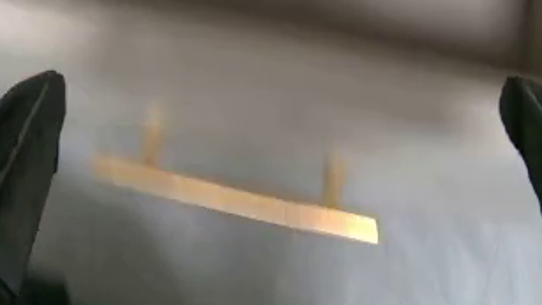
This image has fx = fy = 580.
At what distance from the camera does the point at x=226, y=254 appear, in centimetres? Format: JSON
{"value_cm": 36.4}
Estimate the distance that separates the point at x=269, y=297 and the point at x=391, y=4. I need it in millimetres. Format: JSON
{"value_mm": 203}
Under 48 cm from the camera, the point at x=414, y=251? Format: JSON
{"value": true}
